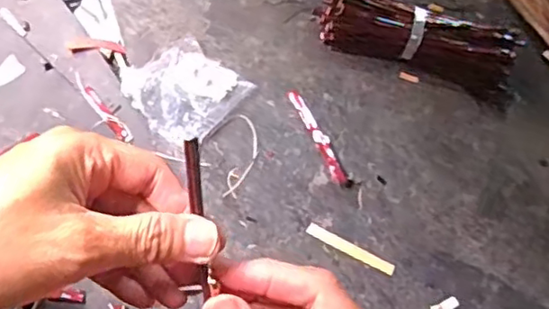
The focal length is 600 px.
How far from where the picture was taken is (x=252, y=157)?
2.381ft

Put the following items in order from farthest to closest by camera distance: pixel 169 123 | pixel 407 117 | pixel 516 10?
pixel 516 10
pixel 407 117
pixel 169 123

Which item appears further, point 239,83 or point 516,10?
point 516,10

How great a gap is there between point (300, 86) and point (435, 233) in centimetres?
24.0

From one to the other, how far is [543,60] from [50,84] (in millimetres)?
698

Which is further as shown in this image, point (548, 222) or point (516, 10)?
point (516, 10)

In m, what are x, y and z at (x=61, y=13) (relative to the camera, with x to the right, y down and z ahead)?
(-0.295, -0.197, 0.791)

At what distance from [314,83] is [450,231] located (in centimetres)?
24.0

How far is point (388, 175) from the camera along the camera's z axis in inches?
29.47

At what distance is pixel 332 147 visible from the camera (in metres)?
0.753

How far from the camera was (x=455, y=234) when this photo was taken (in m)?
0.727

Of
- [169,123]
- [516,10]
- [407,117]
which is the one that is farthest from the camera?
[516,10]

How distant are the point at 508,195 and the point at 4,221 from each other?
65.4cm

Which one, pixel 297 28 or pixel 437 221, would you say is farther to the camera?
pixel 297 28

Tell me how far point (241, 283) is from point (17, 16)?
0.640 metres

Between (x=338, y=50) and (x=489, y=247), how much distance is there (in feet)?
0.985

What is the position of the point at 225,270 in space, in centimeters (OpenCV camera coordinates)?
(-2.3, 5.2, 27.5)

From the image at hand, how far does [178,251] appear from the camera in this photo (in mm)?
256

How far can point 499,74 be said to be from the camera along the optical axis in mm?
825

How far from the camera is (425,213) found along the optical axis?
0.734 meters

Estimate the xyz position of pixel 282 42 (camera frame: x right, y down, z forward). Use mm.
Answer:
(7, -153, 826)

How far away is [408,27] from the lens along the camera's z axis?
820mm

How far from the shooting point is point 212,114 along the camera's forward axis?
0.725 metres
